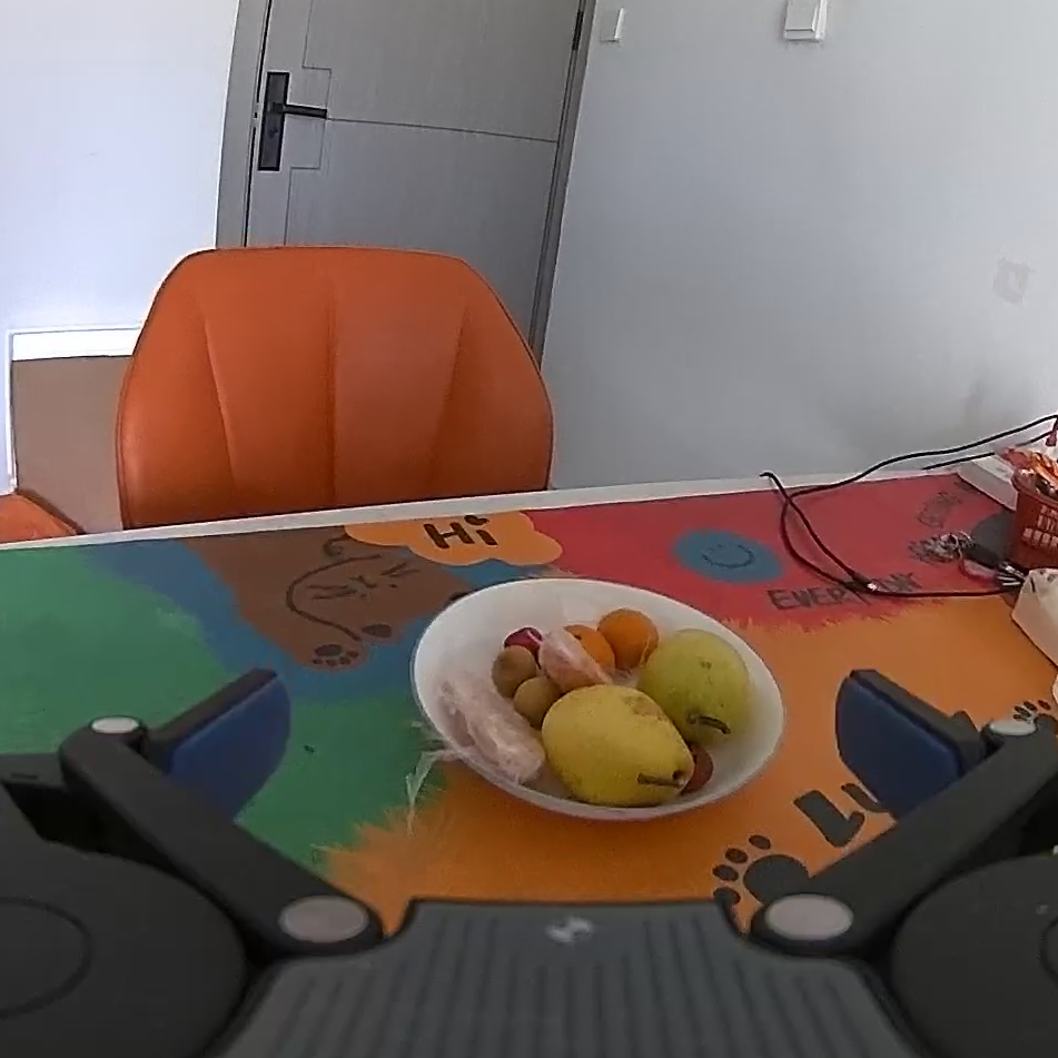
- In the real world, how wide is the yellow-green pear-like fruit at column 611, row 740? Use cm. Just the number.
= 5.7
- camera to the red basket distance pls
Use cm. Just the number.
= 71.1
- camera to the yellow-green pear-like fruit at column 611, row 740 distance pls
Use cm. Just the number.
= 36.0
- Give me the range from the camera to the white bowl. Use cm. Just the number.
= 46.3
